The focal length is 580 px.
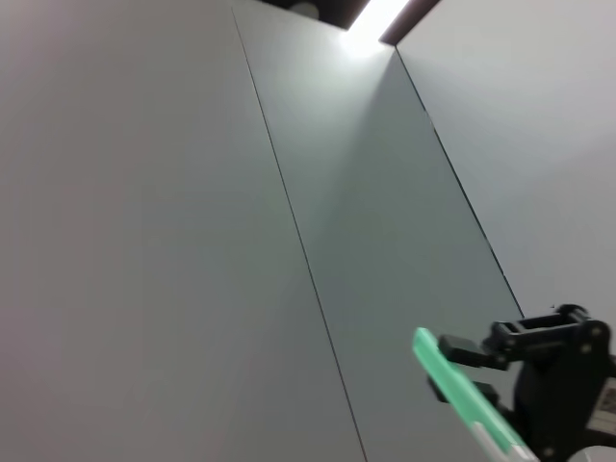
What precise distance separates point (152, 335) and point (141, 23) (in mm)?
468

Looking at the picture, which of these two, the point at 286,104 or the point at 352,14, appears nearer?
the point at 286,104

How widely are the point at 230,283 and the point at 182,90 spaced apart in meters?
0.294

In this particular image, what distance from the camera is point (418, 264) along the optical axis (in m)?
0.878

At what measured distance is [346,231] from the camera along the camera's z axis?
2.722 ft

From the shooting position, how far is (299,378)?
0.652 m

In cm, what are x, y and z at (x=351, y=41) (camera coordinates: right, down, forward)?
(9.7, -37.1, 113.9)

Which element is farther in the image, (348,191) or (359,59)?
(359,59)

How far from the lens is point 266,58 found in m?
0.951

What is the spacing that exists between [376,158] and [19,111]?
54.1 cm

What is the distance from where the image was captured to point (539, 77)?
966mm

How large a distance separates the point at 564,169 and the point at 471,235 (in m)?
0.177

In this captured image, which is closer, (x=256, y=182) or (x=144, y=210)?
(x=144, y=210)

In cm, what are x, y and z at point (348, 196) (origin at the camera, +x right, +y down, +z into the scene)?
(7.1, -5.5, 87.6)

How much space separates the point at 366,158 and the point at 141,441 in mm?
583

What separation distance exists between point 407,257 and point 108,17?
0.535 meters

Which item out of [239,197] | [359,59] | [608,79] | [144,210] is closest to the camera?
[144,210]

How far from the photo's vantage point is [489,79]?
1.045 meters

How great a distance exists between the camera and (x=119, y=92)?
0.734 meters

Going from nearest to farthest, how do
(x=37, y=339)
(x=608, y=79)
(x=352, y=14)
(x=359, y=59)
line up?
(x=37, y=339) → (x=608, y=79) → (x=359, y=59) → (x=352, y=14)

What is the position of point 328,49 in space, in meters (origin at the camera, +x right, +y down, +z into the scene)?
(0.049, -0.337, 1.076)

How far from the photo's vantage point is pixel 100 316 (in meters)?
0.568

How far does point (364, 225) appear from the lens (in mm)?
859
